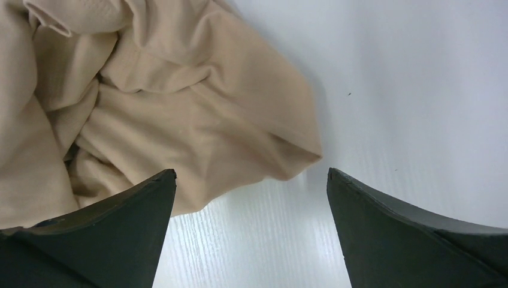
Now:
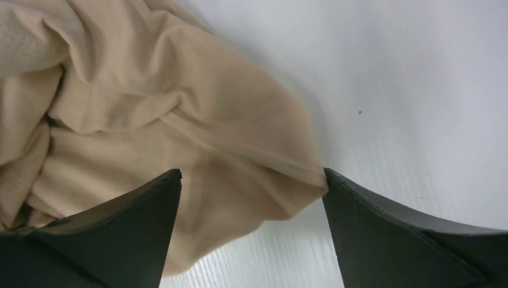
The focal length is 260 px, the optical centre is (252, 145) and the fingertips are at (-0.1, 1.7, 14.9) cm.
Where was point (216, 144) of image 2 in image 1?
[234, 113]
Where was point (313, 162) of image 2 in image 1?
[313, 134]
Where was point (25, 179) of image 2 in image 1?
[77, 122]
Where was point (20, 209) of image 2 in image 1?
[70, 147]
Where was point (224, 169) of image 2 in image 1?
[238, 133]
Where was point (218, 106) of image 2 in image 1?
[240, 82]
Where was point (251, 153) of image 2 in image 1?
[263, 123]
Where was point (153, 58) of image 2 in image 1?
[194, 34]
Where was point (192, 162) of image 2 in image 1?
[212, 125]
